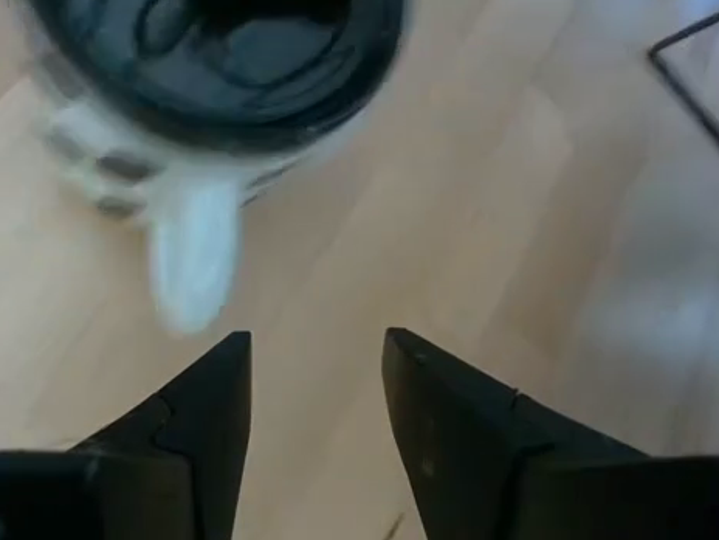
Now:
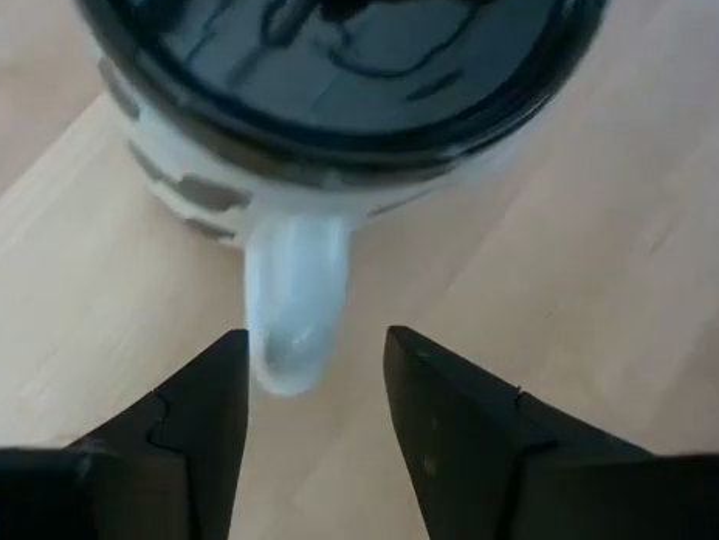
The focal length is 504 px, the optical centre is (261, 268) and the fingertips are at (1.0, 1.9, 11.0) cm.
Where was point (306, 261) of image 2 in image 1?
[205, 225]
